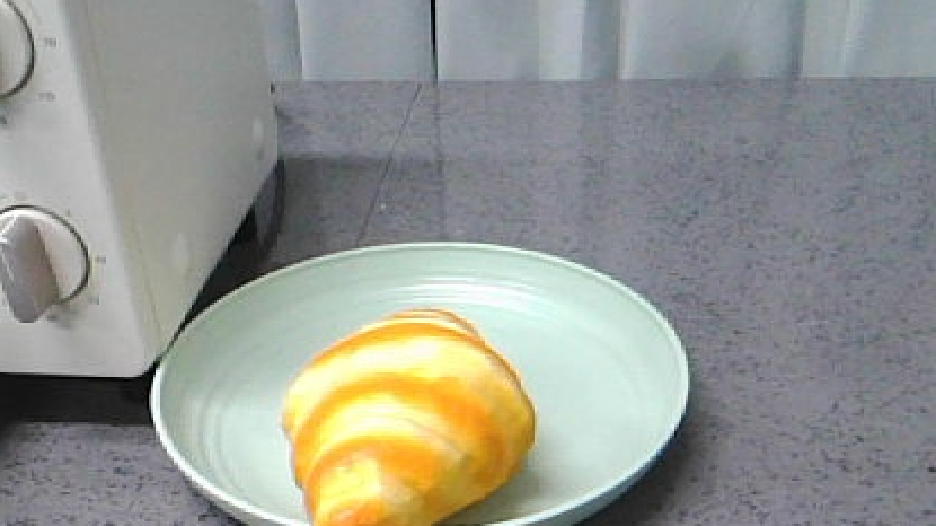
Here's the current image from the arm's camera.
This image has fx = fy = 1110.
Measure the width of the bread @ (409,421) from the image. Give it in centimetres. Around 7.6 cm
